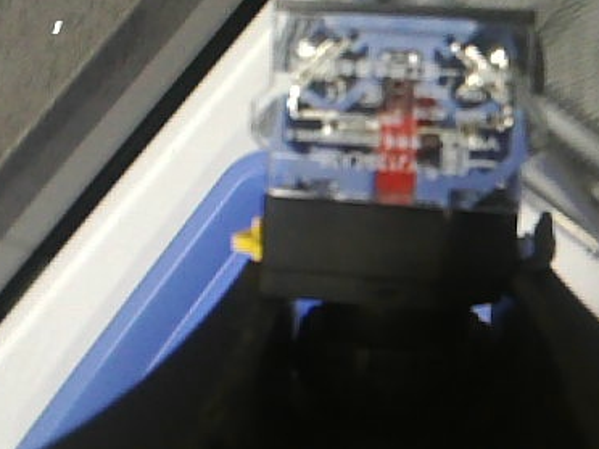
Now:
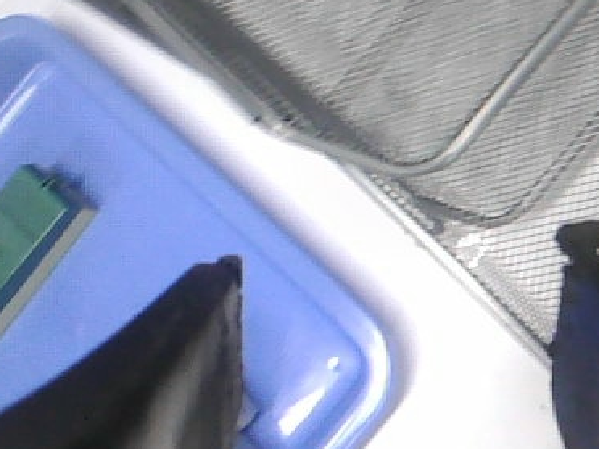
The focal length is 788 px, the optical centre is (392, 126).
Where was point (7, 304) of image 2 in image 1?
out of view
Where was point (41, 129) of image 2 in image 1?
hidden
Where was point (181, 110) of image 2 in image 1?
hidden
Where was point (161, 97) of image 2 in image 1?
hidden
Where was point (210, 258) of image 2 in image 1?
hidden
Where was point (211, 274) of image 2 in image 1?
on the gripper
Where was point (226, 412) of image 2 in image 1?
on the gripper
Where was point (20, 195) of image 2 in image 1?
hidden
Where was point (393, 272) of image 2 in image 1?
out of view
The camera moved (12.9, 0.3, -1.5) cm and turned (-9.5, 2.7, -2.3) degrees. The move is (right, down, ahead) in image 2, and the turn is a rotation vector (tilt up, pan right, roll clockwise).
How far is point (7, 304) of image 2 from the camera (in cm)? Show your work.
Match in image 1: out of view, so can't triangulate
Depth by eye ≈ 46.1 cm
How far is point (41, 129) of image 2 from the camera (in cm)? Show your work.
Match in image 1: hidden, so can't triangulate
Depth by eye ≈ 49.4 cm
